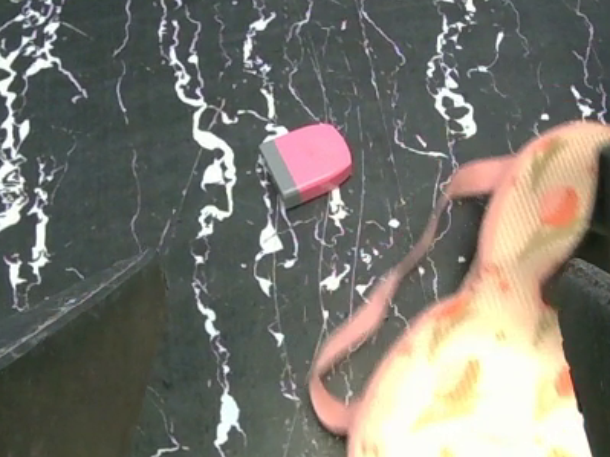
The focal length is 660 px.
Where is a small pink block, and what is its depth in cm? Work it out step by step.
Position in the image: (308, 161)
Edges: (274, 177), (348, 144)
Size in pixels = sqrt((348 - 274)^2 + (177 - 144)^2) = 81 px
True size ≈ 5.2 cm
Depth = focal length * true size / size in pixels = 660 * 5.2 / 81 = 42.4 cm
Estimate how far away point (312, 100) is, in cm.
46.8
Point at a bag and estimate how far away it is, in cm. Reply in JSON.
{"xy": [496, 418], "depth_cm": 33.4}
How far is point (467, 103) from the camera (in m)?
0.47
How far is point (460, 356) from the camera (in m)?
0.35
